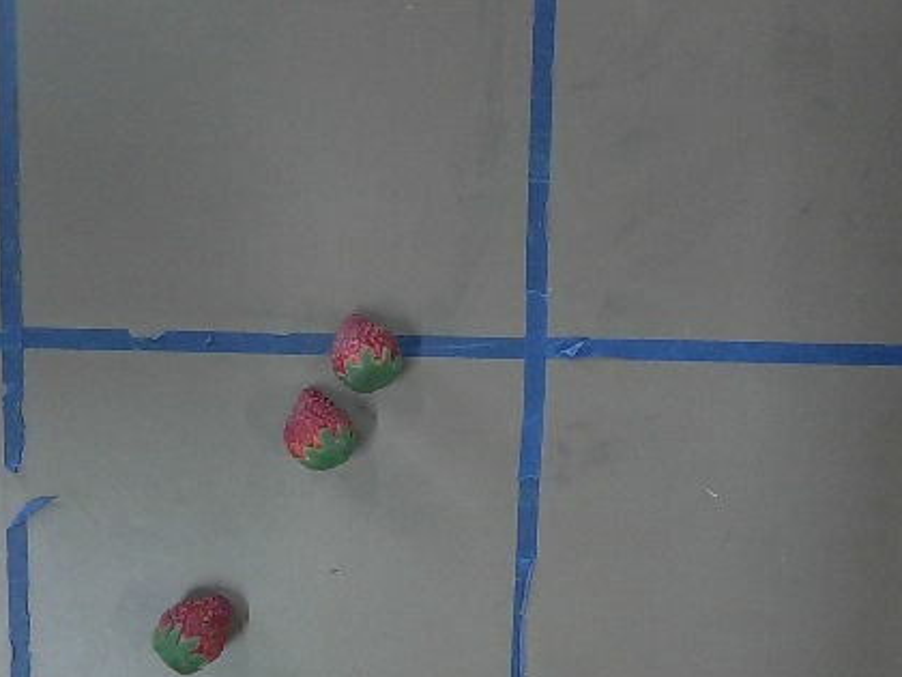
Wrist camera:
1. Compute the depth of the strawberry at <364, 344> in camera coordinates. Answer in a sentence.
The camera is separated from the strawberry at <364, 344> by 43.6 cm.
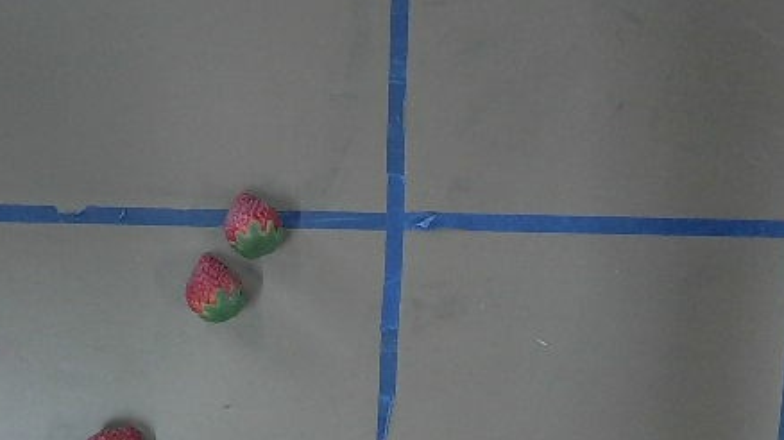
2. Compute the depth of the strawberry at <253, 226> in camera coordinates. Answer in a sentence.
The camera is separated from the strawberry at <253, 226> by 43.6 cm.
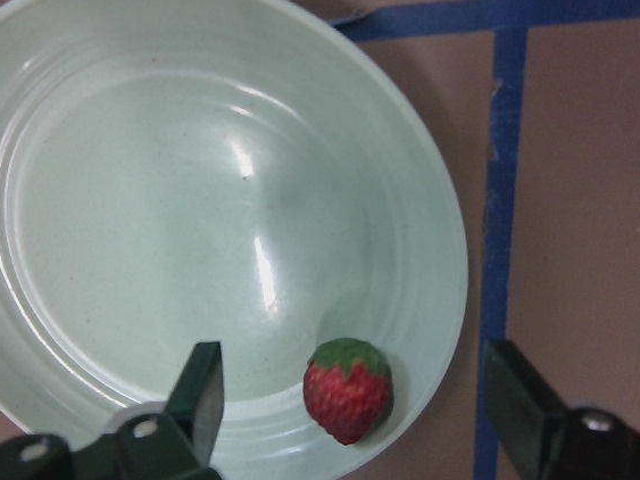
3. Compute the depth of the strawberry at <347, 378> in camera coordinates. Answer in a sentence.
The camera is separated from the strawberry at <347, 378> by 18.9 cm.
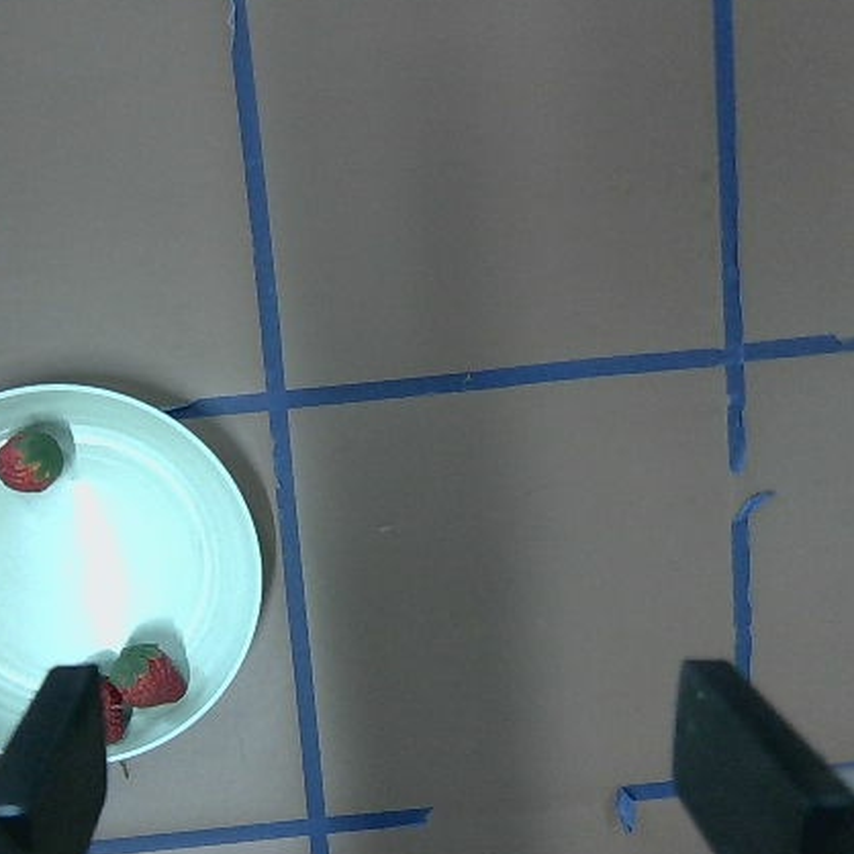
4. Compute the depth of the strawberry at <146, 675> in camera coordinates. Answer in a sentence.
The camera is separated from the strawberry at <146, 675> by 47.9 cm.
